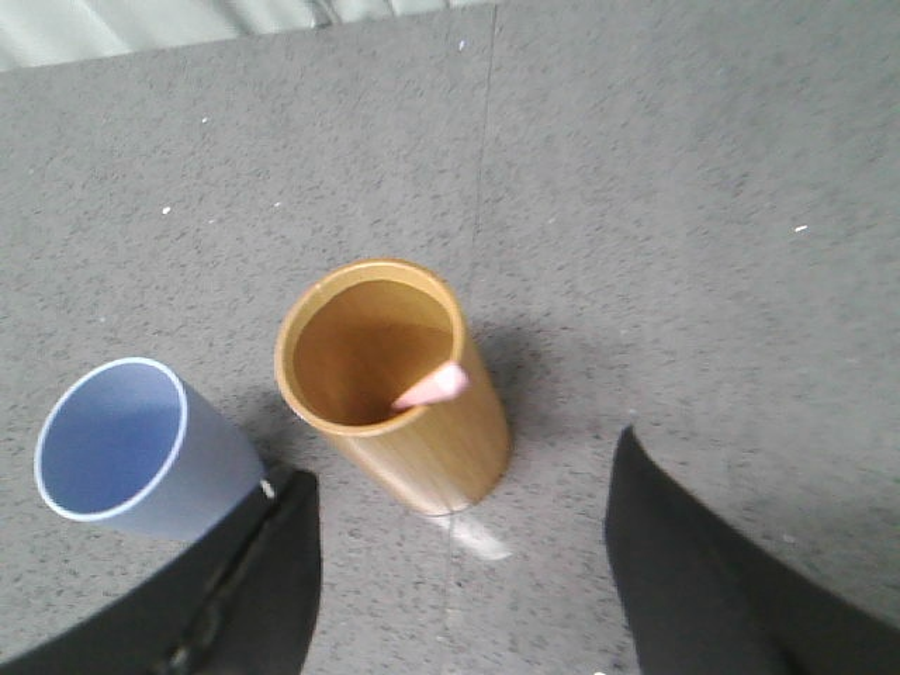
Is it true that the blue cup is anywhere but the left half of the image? no
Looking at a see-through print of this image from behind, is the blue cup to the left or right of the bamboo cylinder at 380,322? right
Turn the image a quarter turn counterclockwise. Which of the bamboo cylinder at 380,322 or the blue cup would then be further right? the blue cup
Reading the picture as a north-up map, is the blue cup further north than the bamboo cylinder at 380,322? no
